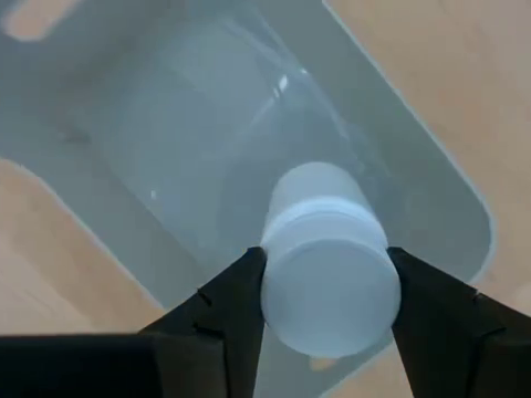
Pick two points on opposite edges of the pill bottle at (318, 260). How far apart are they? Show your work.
Real size ≈ 2.9 cm
Edge pixels: (267, 261), (390, 259)
Apparent size = √((390 - 267)² + (261 - 259)²) = 123 px
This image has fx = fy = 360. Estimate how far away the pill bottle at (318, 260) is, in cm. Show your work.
Distance = focal length · real size / apparent size = 360 · 2.9 / 123 = 8.5 cm
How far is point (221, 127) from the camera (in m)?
0.207
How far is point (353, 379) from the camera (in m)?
0.233
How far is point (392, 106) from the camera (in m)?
0.200
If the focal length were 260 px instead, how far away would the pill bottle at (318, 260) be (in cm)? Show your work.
Distance = focal length · real size / apparent size = 260 · 2.9 / 123 = 6.1 cm
